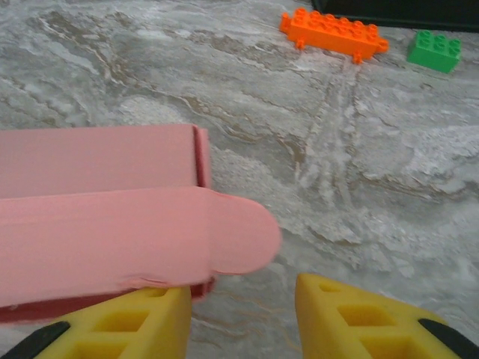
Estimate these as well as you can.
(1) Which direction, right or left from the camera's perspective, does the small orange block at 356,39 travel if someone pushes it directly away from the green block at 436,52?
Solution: left
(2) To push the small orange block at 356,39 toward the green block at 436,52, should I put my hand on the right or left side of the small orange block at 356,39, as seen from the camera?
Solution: left
